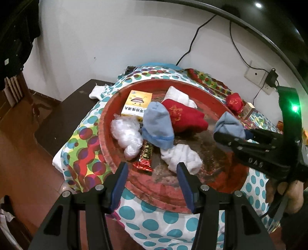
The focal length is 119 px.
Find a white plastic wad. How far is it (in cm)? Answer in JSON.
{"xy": [127, 134], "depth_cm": 17.8}
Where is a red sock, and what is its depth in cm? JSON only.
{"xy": [185, 117], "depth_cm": 20.4}
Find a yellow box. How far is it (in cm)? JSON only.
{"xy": [137, 103], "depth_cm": 23.5}
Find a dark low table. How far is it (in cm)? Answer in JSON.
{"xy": [63, 111], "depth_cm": 42.7}
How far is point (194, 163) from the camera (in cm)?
16.9
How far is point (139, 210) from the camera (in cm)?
14.5
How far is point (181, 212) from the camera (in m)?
0.118
